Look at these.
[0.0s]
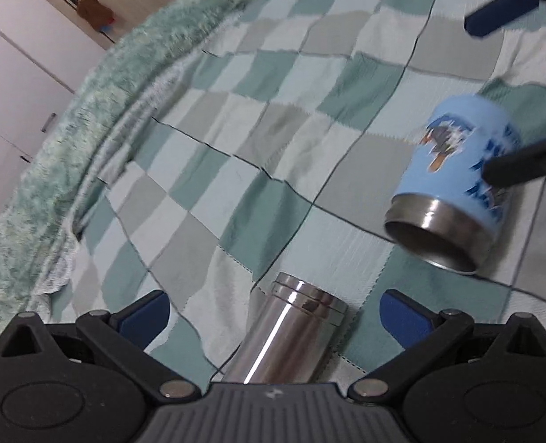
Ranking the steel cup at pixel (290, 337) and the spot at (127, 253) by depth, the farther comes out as the spot at (127, 253).
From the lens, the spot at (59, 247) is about six hundred forty millimetres away.
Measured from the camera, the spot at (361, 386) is sixty-two millimetres away.
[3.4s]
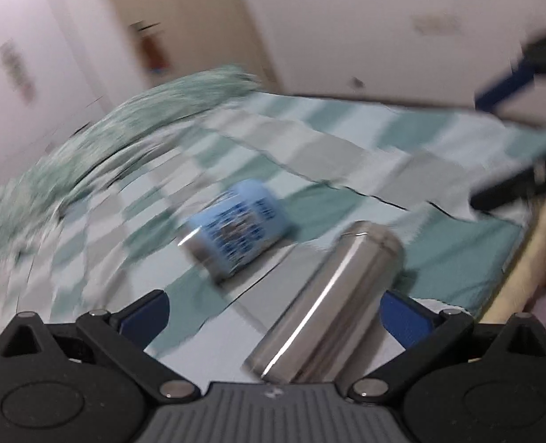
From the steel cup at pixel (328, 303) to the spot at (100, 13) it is two thousand two hundred twelve millimetres.
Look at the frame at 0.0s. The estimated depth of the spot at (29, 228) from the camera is six hundred seventy-one millimetres.
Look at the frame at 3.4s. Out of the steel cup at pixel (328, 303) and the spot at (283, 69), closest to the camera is the steel cup at pixel (328, 303).
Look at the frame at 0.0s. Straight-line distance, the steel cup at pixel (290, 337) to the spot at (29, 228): seven hundred sixty-six millimetres.
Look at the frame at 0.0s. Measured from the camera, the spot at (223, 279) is three hundred thirty-seven millimetres away.
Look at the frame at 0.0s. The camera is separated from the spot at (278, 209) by three hundred forty-four millimetres.
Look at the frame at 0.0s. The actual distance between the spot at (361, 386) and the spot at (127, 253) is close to four hundred ninety millimetres.
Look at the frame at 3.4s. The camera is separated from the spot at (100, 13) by one thousand five hundred sixty-six millimetres.
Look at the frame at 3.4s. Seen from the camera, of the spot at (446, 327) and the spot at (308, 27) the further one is the spot at (308, 27).
